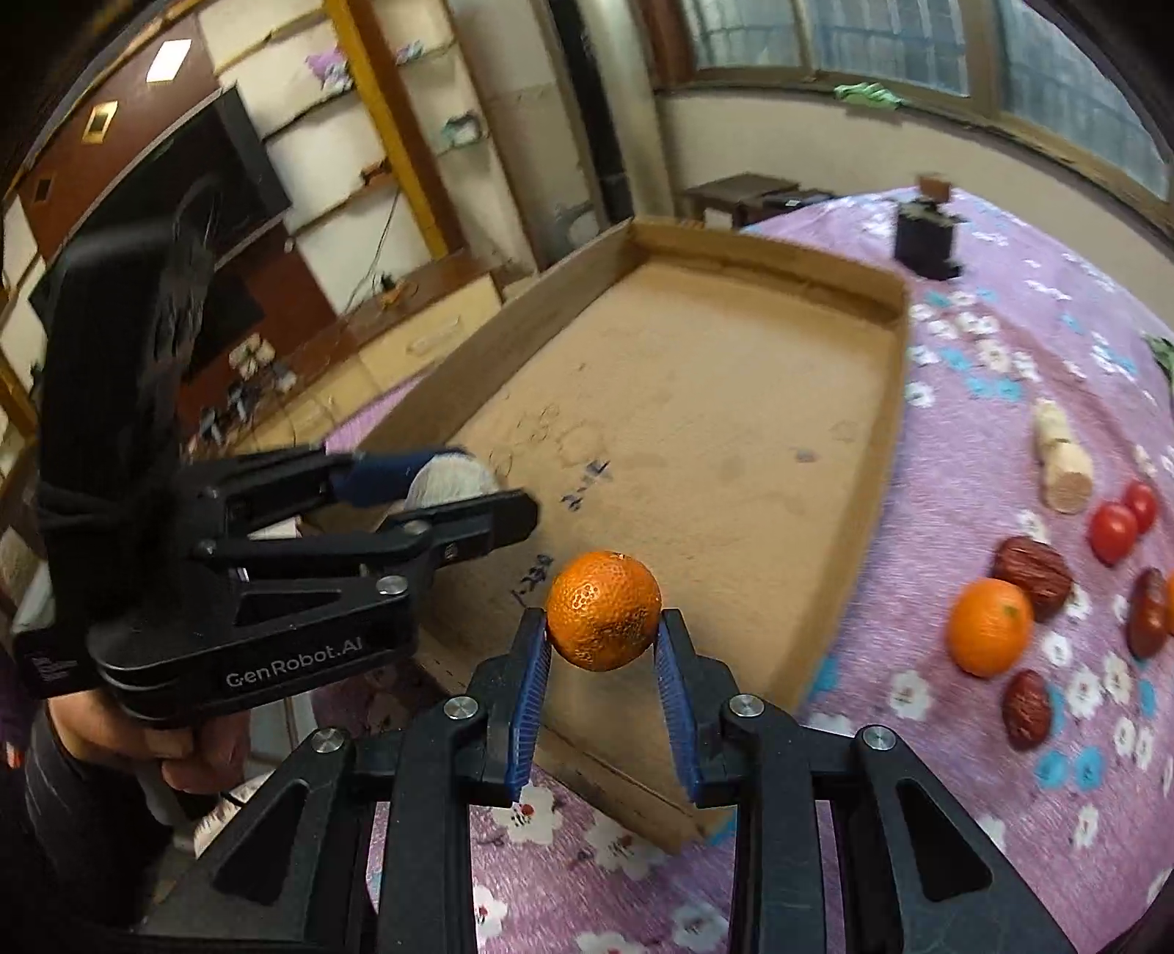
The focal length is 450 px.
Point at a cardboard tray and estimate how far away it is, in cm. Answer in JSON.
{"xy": [731, 376], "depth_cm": 22.2}
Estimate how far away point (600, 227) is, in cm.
173.6
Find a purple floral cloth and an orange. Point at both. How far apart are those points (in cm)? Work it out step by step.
Purple floral cloth: at (593, 866), depth ≈ 11.2 cm
Orange: at (605, 601), depth ≈ 10.7 cm
Difference across the image ≈ 9.4 cm
Depth difference = 11.2 - 10.7 = 0.5 cm
Straight-line distance = √(difference across the image² + depth difference²) = √(9.4² + 0.5²) = 9.4 cm
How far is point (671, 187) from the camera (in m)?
1.703
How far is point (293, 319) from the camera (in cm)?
149.6
